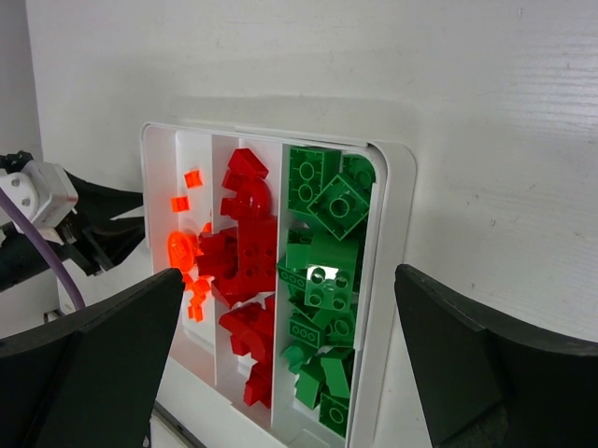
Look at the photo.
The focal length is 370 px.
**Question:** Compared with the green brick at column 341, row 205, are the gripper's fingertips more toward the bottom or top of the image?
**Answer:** bottom

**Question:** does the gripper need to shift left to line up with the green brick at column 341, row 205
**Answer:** no

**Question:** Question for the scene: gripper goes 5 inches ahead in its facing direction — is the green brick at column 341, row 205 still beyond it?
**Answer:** no

